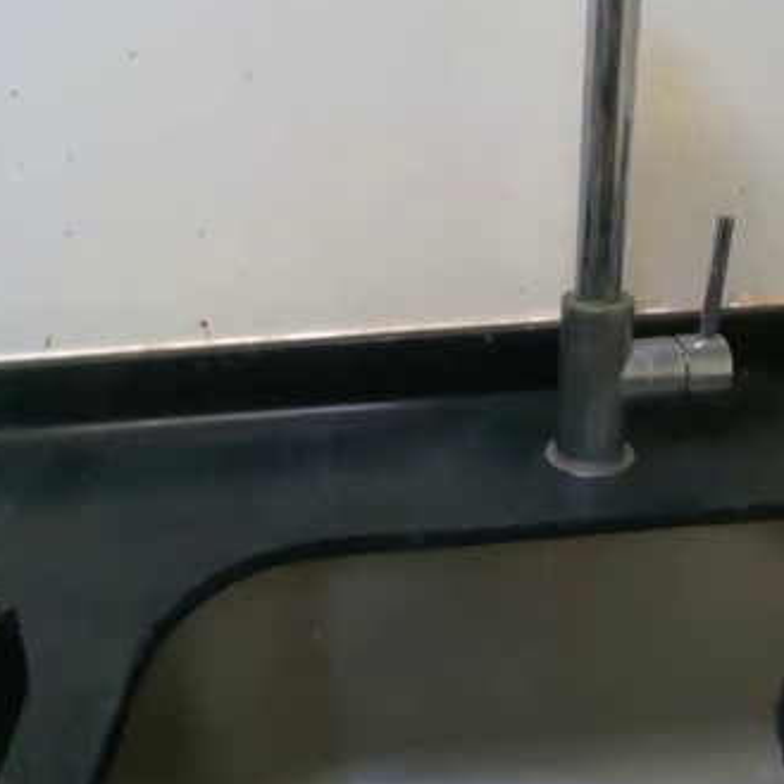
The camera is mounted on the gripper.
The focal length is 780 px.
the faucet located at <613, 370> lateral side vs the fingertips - Right.
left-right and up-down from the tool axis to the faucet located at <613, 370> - Right 0.107 m, down 0.112 m.
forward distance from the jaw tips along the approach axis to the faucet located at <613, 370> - 0.302 m.
